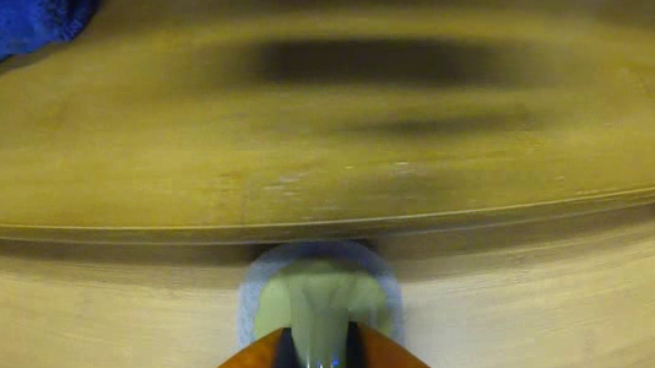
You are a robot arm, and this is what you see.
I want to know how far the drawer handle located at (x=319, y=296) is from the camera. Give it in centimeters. 15.5 cm
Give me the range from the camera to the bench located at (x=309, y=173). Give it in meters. 0.107 m
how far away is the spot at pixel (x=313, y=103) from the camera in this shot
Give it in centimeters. 11.8 cm
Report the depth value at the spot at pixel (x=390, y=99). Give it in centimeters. 11.8 cm
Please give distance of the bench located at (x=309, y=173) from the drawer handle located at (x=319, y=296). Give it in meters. 0.073 m
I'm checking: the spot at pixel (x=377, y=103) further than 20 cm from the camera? no
